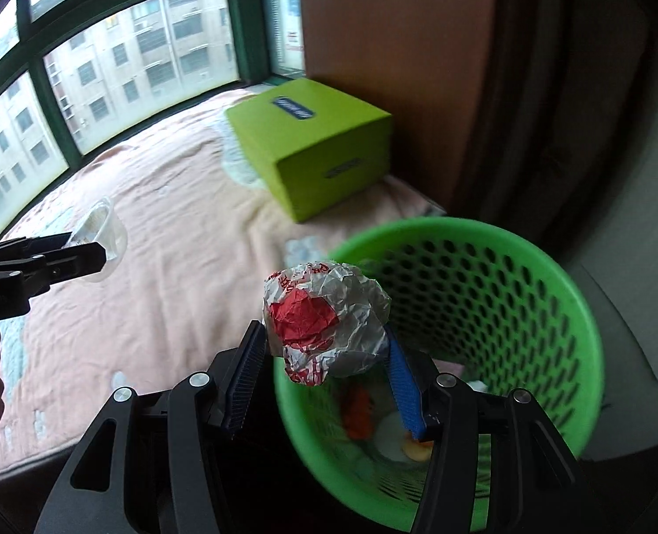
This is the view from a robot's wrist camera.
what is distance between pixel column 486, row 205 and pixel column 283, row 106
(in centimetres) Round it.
My estimate is 32 centimetres.
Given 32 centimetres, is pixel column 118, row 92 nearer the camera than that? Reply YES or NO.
NO
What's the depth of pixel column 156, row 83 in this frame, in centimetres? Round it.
54 centimetres or so.
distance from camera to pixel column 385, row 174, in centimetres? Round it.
32 centimetres or so.
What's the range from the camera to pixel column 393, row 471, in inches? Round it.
Looks like 10 inches.
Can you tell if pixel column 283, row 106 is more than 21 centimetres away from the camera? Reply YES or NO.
YES
